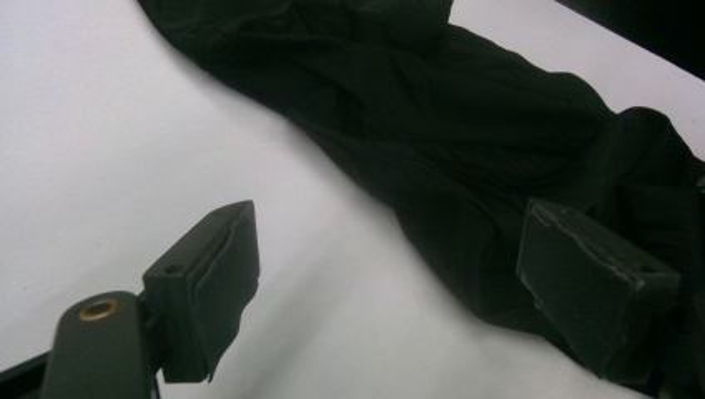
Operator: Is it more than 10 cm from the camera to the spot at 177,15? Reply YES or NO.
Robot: YES
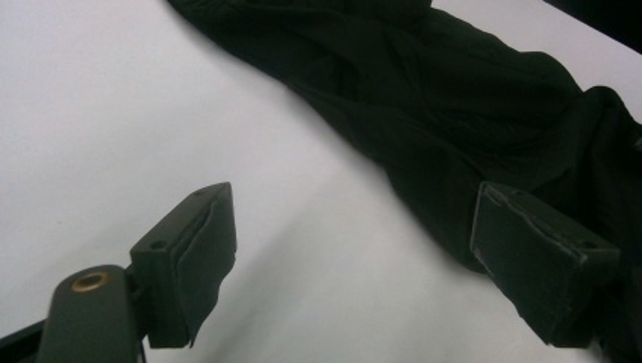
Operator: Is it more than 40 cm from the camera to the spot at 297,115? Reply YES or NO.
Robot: NO
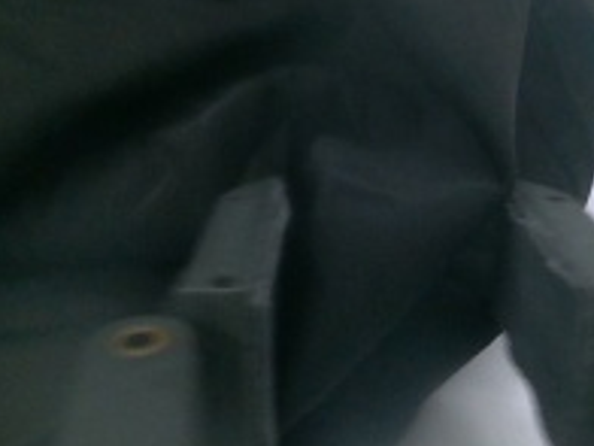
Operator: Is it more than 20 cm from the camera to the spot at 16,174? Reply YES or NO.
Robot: NO
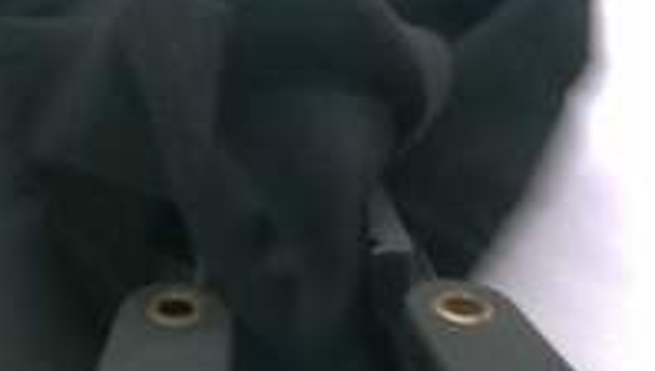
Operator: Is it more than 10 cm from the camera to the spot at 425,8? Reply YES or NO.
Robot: YES
